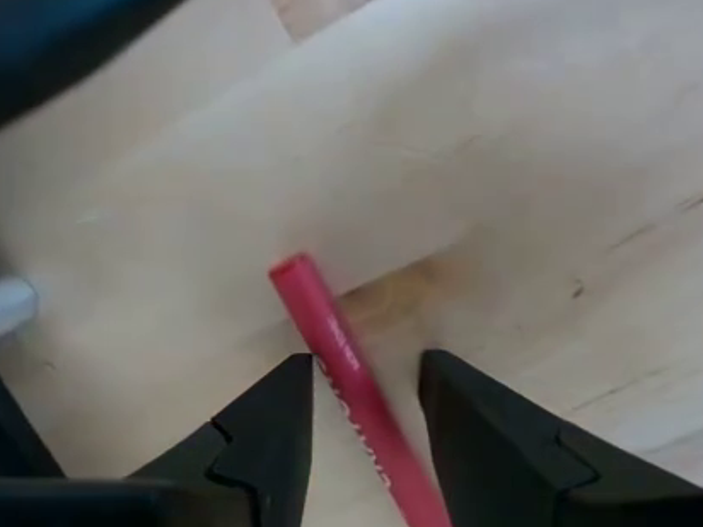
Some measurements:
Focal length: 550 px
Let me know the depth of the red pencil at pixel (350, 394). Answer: Looking through the camera, the red pencil at pixel (350, 394) is about 102 mm away.
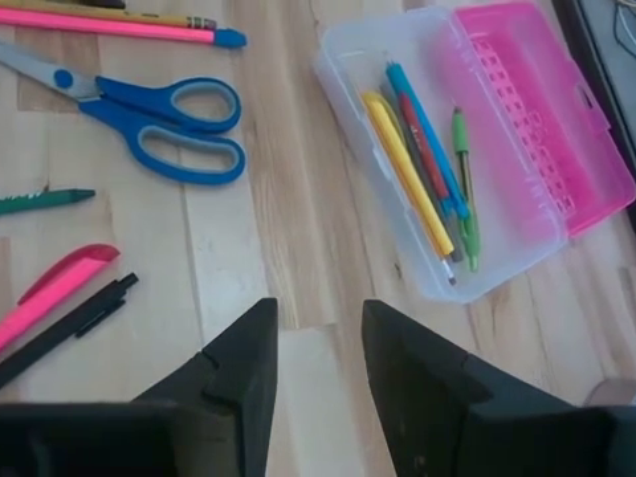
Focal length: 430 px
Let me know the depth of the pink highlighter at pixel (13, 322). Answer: Looking through the camera, the pink highlighter at pixel (13, 322) is about 201 mm away.
